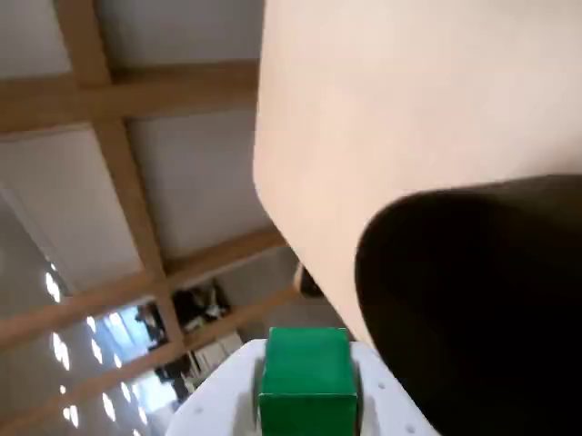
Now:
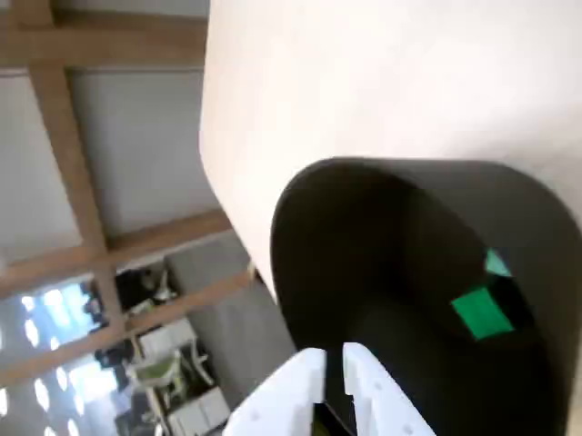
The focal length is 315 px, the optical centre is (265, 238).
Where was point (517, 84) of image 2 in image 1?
out of view
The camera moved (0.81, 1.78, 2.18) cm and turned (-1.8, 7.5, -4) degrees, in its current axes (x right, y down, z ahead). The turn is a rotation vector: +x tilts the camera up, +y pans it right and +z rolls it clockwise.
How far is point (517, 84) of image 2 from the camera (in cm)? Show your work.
Match in image 1: out of view, so can't triangulate
Estimated depth ≈ 14.1 cm
